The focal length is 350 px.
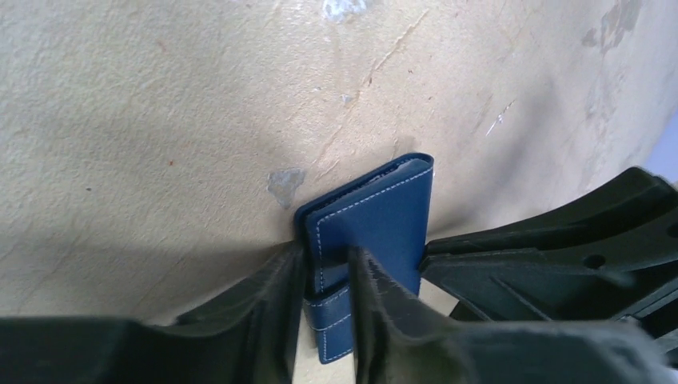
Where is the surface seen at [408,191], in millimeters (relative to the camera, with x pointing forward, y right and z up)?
(167, 31, 1)

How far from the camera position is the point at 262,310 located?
7.9 centimetres

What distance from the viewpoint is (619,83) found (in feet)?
1.183

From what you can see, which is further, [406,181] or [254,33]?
[406,181]

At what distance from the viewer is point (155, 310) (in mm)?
121

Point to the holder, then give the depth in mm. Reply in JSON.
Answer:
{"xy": [388, 216], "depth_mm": 166}

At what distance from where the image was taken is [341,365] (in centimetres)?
22.0

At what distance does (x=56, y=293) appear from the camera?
98 mm

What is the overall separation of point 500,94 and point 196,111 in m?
0.184

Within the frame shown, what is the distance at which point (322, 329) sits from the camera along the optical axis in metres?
0.166

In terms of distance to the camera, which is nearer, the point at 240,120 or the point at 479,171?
the point at 240,120

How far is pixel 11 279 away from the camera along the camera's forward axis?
9.0cm

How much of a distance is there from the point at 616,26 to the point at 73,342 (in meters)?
0.399

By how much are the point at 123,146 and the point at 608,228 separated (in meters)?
0.222

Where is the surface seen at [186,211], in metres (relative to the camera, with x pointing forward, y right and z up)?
(0.114, -0.052, -0.006)

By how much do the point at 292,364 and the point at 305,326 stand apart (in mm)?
62

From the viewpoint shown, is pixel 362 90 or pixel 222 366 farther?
pixel 362 90

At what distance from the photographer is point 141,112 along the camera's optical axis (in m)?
0.094
